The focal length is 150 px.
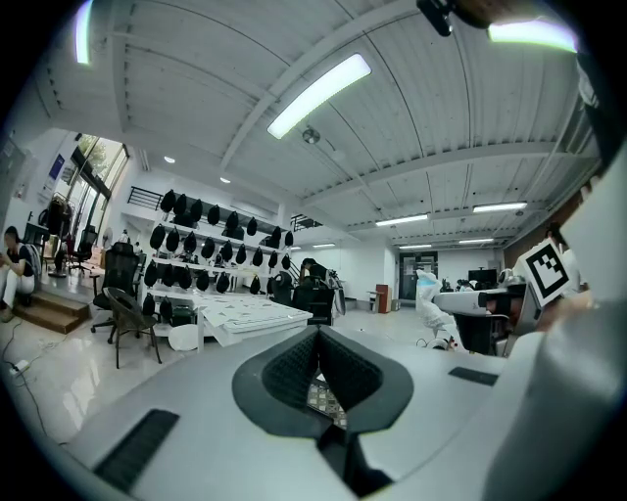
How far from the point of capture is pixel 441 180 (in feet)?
6.763

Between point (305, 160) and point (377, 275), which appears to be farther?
point (377, 275)

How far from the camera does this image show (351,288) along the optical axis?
5023 millimetres

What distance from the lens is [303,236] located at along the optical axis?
226.49 inches

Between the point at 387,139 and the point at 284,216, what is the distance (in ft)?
7.866

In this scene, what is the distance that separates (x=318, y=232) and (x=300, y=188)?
2.478 meters

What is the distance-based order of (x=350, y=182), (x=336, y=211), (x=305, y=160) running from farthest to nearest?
(x=336, y=211) > (x=350, y=182) > (x=305, y=160)

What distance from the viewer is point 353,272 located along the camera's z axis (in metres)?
5.045

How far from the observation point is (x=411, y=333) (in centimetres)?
252.8

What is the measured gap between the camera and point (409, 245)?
15.670 feet

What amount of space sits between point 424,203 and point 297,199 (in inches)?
117.34

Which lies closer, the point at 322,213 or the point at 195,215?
the point at 195,215

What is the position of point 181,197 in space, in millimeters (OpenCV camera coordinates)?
(-1614, -671, 1360)

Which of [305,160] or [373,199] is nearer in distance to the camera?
[305,160]

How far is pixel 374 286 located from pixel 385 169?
3.569 metres

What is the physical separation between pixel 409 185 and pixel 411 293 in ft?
12.994

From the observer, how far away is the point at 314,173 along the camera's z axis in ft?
8.353

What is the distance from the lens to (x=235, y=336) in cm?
58.0

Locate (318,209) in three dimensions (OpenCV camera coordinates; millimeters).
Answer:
(69, -1163, 3909)

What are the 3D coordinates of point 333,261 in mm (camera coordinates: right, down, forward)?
(643, 333, 5489)

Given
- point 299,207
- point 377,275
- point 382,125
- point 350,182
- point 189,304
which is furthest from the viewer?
point 377,275

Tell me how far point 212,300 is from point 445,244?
6.092 m

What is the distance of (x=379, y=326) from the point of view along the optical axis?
308.1cm
